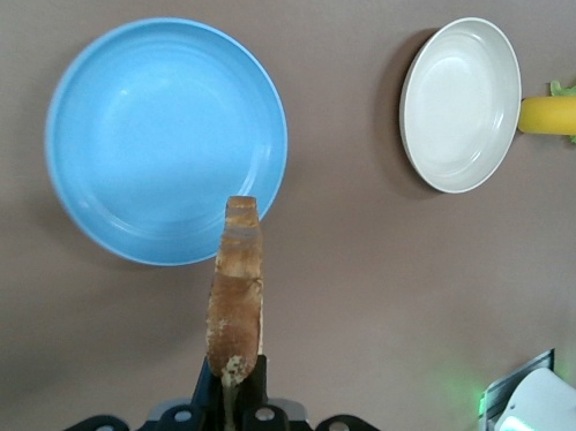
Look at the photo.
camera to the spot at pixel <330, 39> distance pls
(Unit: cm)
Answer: Estimated at 44 cm.
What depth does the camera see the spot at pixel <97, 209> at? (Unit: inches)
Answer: It's roughly 14 in from the lens.
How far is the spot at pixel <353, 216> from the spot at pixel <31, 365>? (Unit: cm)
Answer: Best guess: 35 cm.
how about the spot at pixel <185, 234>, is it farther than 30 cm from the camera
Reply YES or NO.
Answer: YES.
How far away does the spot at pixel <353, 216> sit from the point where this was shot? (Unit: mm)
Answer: The depth is 510 mm.
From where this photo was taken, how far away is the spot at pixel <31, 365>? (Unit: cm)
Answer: Its depth is about 36 cm.
